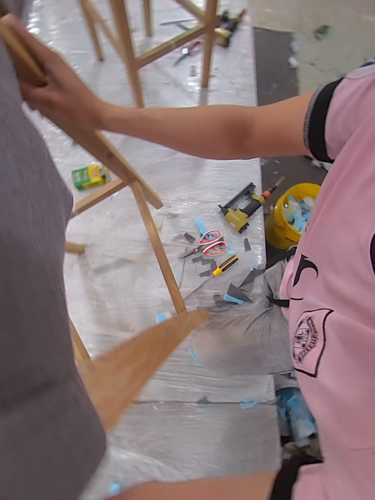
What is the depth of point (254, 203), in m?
0.836
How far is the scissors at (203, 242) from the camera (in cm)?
82.6
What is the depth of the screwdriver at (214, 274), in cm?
79.7
